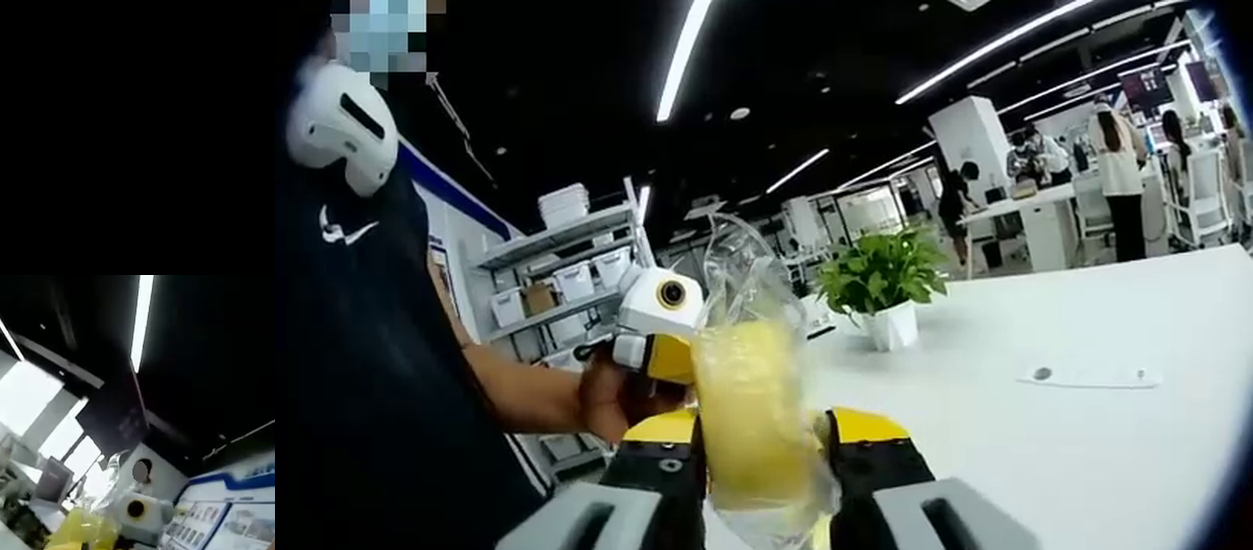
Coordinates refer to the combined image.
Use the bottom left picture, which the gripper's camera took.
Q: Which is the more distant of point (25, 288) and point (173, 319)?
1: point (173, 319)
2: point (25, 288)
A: 2
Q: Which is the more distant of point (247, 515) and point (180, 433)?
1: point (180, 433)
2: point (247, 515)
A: 1
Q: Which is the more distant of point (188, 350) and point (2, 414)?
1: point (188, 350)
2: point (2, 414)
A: 2
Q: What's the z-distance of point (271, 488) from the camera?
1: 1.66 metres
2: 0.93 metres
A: 1
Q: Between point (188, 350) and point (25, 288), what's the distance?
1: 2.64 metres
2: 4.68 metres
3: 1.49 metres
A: 1
